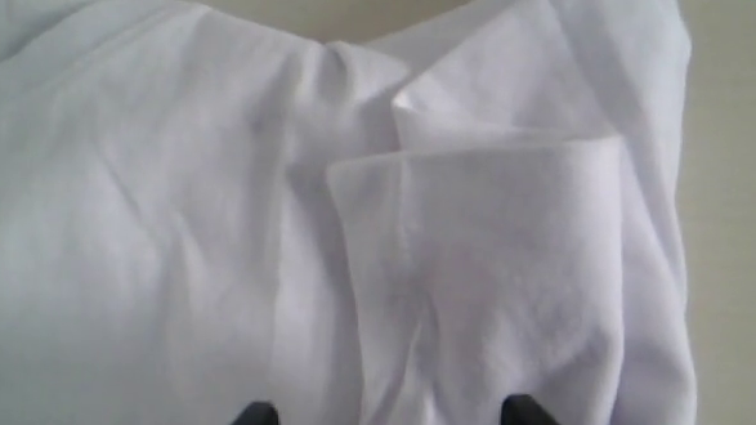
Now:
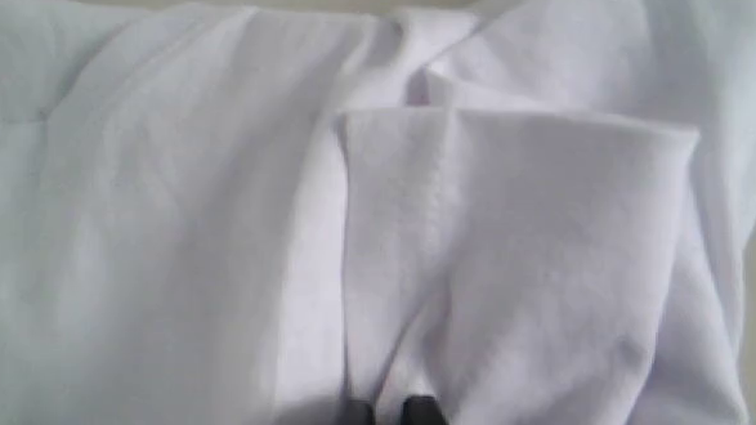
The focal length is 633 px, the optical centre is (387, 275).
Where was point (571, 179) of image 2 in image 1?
[454, 192]
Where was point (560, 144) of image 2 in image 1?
[449, 162]
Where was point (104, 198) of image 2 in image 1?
[32, 156]
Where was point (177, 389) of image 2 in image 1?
[83, 342]
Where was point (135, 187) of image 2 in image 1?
[64, 149]
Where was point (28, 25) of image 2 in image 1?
out of view
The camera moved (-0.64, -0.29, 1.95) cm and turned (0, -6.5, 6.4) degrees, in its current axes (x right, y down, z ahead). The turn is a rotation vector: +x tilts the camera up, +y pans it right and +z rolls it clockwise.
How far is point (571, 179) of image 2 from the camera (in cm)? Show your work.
Match in image 1: (454, 192)
Lens distortion: small
Without the rotation = (454, 192) rotated by (0, 6.5, -6.4) degrees = (518, 179)
Disparity in x = 518 - 571 = -53 px
Pixels from centre = 518 - 387 = 131 px
Depth = (focal length * move right - pixels from centre * move ahead) / disparity = (633 * (-0.64) - 131 * 1.95) / (-53) = (-405.12 - 255.45) / (-53) = -660.57 / (-53) = 12.5 cm
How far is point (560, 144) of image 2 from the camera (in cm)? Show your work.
Match in image 1: (449, 162)
Lens distortion: small
Without the rotation = (449, 162) rotated by (0, 6.5, -6.4) degrees = (509, 150)
Disparity in x = 509 - 560 = -51 px
Pixels from centre = 509 - 387 = 122 px
Depth = (focal length * move right - pixels from centre * move ahead) / disparity = (633 * (-0.64) - 122 * 1.95) / (-51) = (-405.12 - 237.9) / (-51) = -643.02 / (-51) = 12.6 cm
